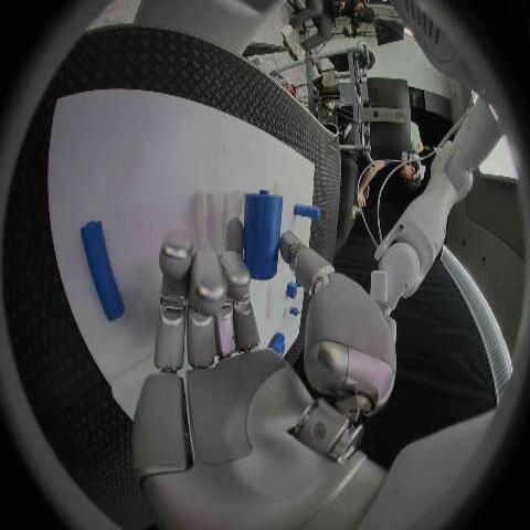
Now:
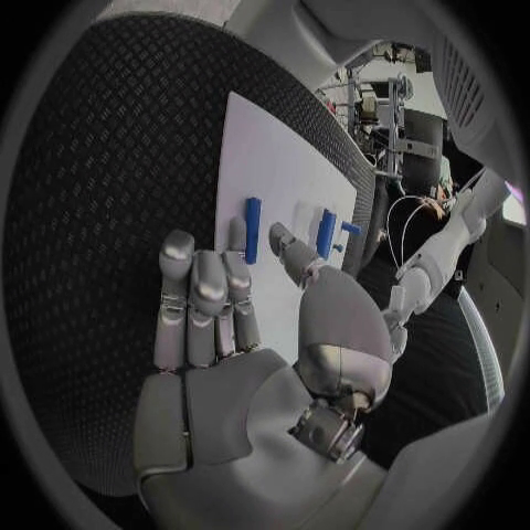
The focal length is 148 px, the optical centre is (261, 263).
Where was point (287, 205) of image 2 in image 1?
[175, 207]
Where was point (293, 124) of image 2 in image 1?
[172, 87]
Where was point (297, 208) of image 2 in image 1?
[198, 204]
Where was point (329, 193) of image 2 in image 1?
[265, 170]
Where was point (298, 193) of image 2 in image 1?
[195, 182]
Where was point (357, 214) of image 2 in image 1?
[320, 193]
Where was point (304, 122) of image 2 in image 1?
[196, 79]
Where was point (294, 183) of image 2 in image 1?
[182, 170]
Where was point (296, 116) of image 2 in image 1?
[179, 75]
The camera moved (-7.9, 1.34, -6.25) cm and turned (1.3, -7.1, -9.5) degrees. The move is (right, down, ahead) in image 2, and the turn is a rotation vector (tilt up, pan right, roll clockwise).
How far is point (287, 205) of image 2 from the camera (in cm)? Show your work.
In image 1: (175, 207)
Lens distortion: too large to triangulate
Depth by eye ≈ 17.0 cm
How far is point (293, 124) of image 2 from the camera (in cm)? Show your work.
In image 1: (172, 87)
Lens distortion: too large to triangulate
Depth by eye ≈ 14.2 cm
